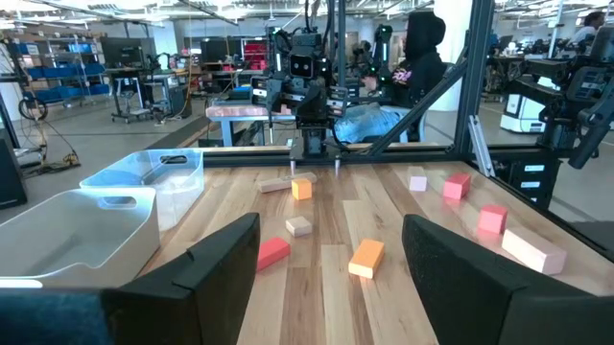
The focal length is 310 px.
* **the orange block at (366, 258) distance along gripper axis (mm):** 225
* **gripper line-up move for the orange block at (366, 258) (mm; use signs: + is right and down):** 58, 168
* **side shift to align with the red block at (271, 253) (mm; positive means right):** -58
* **TCP advance needed to reach the red block at (271, 253) (mm):** 240
